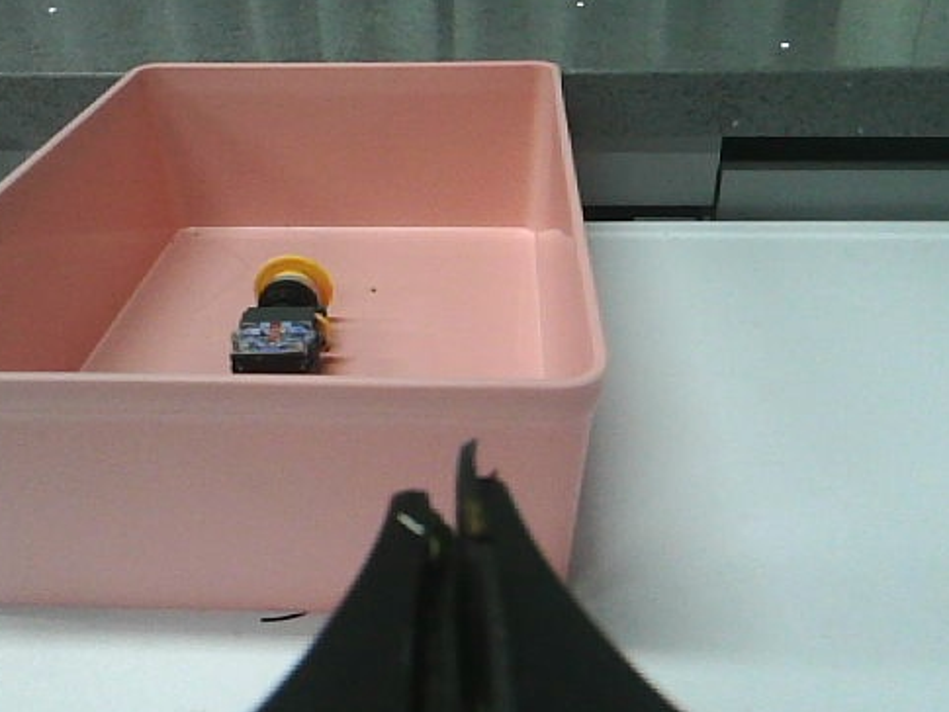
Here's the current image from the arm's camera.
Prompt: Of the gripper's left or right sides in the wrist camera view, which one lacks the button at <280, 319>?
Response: Right

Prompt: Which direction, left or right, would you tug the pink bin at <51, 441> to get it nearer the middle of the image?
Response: Right

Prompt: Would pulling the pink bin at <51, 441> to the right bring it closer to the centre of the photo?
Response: Yes

